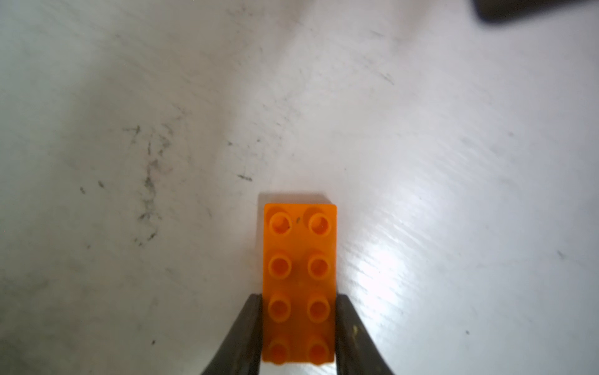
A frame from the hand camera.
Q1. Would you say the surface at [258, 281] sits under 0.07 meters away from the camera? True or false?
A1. false

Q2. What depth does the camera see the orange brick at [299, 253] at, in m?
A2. Around 0.086 meters.

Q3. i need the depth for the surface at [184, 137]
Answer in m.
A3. It's 0.096 meters away.

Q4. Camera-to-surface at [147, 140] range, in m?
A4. Depth: 0.096 meters.

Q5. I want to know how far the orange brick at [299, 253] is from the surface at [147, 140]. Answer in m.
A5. Roughly 0.084 meters.

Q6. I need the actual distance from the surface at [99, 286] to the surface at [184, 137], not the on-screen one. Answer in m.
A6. Around 0.076 meters, point to point.

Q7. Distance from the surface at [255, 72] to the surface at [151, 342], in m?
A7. It comes to 0.127 meters.

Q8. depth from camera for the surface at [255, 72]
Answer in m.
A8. Roughly 0.095 meters.

